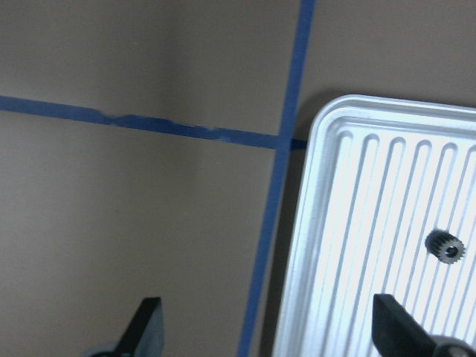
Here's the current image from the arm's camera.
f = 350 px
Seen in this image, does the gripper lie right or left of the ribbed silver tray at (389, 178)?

left

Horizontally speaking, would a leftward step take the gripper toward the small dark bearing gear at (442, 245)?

no

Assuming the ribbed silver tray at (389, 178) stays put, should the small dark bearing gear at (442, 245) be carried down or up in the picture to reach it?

up

